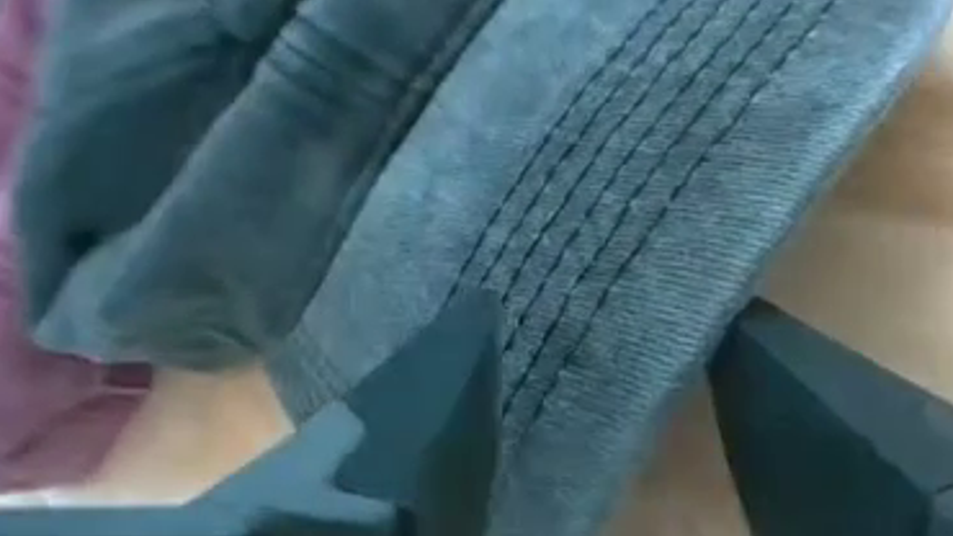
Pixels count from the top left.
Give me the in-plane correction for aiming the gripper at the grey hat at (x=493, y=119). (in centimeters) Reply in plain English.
1.8cm left and 2.2cm up to line up with the grey hat at (x=493, y=119).
